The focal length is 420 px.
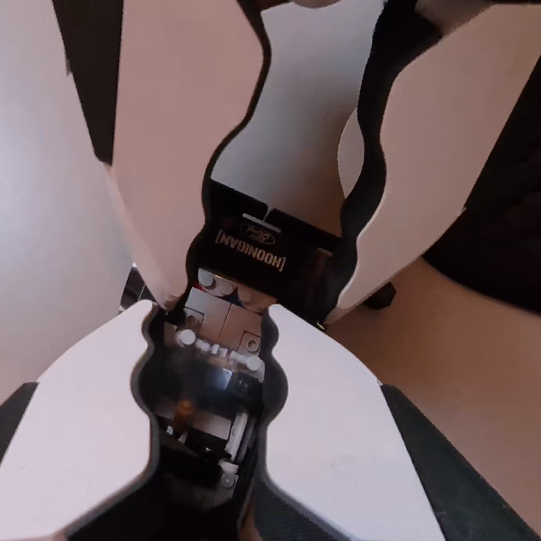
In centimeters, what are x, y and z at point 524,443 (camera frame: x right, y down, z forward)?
(12.1, 8.8, 21.0)

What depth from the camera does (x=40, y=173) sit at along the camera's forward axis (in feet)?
0.555

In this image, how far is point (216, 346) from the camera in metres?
0.145

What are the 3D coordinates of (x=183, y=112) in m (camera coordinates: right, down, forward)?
(-0.019, -0.031, 0.091)

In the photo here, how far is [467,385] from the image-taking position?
0.209 metres

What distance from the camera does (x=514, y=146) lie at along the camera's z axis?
10.6cm

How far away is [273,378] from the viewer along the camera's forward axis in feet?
0.317

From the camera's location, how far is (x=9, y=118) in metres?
0.171

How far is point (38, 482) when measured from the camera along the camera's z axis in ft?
0.197

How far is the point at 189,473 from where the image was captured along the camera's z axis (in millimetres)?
131

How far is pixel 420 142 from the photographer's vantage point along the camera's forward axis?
0.335ft
